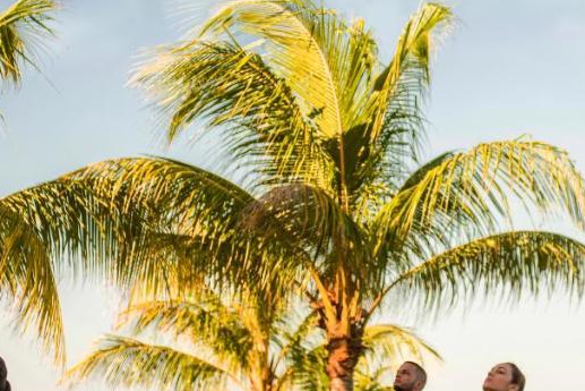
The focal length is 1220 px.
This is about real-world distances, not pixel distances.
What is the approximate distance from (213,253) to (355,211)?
2213 mm

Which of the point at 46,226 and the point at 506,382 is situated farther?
the point at 46,226

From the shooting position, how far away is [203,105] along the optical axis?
56.1ft

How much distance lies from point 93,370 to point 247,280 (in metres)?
9.17

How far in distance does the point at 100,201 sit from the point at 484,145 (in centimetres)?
496

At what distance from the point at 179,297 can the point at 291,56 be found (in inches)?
170

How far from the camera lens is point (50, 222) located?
14.9 meters

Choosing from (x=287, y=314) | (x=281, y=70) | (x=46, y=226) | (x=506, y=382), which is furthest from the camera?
(x=287, y=314)

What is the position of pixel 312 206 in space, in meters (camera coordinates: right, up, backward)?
(0.25, -0.13, -14.85)

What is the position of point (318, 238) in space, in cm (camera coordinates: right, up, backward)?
(33, -54, -1557)

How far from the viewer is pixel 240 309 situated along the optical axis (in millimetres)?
22948

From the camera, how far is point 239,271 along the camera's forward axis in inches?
642

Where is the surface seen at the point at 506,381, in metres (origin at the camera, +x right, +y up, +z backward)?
(1.74, -1.50, -10.02)

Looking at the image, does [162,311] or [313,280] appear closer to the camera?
[313,280]

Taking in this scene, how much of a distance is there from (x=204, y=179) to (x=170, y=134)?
1969mm

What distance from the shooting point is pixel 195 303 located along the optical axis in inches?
930

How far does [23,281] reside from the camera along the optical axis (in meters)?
14.4

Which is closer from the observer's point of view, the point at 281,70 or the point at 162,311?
the point at 281,70

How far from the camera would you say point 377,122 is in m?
17.3

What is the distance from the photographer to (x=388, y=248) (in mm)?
16645

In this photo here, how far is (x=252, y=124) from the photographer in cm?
1714

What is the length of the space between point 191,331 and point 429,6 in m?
9.06

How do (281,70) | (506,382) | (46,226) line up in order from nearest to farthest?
(506,382) < (46,226) < (281,70)
